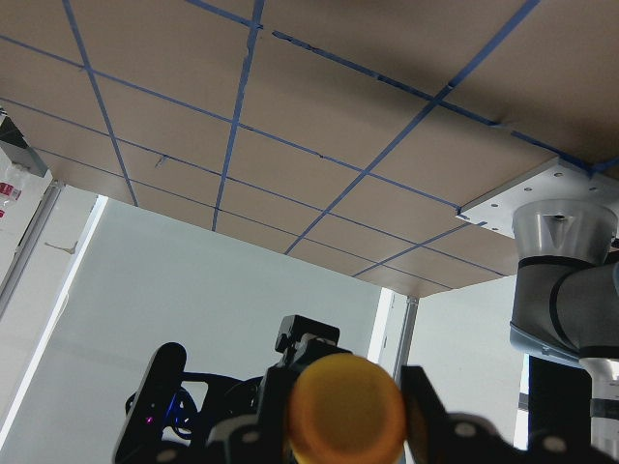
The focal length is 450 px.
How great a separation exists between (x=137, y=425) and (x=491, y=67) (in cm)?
48.4

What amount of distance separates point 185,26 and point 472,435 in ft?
1.90

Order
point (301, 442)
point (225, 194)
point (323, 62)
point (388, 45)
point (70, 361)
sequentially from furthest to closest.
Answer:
point (70, 361)
point (225, 194)
point (323, 62)
point (388, 45)
point (301, 442)

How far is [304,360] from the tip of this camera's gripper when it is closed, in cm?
6.3

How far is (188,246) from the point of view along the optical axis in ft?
7.48

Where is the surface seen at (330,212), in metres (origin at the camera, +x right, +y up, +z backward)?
(0.043, 0.045, -1.024)

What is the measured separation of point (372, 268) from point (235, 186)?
541 mm

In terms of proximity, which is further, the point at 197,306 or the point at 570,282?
the point at 197,306

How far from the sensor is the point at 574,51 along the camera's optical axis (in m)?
0.45

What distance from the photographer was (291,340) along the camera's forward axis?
10.54 inches

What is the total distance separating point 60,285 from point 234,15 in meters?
2.09

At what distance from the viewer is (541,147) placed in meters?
0.61

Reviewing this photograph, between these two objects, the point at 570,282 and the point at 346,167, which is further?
the point at 346,167

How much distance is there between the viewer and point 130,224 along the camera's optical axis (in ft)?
7.49

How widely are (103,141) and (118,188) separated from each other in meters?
0.31

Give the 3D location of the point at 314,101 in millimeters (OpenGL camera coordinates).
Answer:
(5, 186, -642)

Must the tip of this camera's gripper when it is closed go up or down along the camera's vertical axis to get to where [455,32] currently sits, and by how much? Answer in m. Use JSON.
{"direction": "up", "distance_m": 0.265}

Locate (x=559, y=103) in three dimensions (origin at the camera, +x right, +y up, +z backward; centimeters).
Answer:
(28.9, 14.9, -52.3)

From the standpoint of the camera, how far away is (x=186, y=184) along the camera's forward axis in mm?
1088

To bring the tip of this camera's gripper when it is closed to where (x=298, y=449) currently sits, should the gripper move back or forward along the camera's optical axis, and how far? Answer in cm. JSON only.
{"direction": "back", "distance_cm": 5.4}

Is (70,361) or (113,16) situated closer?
(113,16)

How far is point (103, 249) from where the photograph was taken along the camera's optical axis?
2.26 metres

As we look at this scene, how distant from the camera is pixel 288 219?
3.752ft

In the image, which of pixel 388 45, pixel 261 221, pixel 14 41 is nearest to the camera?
pixel 388 45

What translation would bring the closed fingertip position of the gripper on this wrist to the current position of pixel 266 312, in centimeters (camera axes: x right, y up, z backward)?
(-23.6, -34.5, -208.2)

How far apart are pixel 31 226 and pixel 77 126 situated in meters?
0.56

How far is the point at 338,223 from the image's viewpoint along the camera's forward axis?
3.532ft
